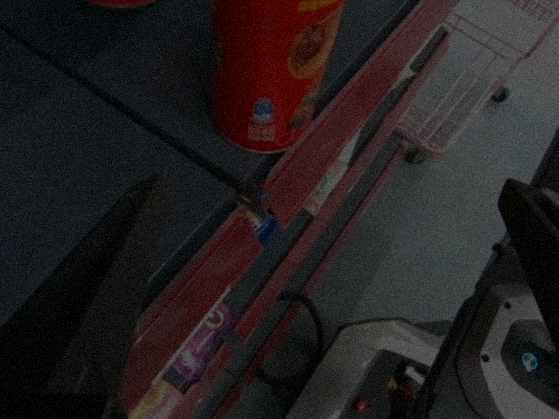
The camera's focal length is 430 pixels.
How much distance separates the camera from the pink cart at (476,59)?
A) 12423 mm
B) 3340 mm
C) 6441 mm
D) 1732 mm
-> D) 1732 mm
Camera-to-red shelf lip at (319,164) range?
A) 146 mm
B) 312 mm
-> B) 312 mm
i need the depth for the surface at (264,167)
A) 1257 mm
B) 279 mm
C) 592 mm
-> B) 279 mm
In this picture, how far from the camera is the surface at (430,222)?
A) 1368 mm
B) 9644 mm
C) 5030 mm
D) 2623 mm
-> A) 1368 mm
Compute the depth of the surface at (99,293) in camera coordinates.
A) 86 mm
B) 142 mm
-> A) 86 mm
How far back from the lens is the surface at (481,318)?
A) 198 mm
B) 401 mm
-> B) 401 mm
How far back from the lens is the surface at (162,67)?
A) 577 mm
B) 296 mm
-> B) 296 mm
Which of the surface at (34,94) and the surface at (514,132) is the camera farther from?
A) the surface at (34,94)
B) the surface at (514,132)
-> B) the surface at (514,132)
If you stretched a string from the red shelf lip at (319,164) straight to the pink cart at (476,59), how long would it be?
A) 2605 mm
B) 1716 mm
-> B) 1716 mm
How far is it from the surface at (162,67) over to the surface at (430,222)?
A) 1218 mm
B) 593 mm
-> A) 1218 mm
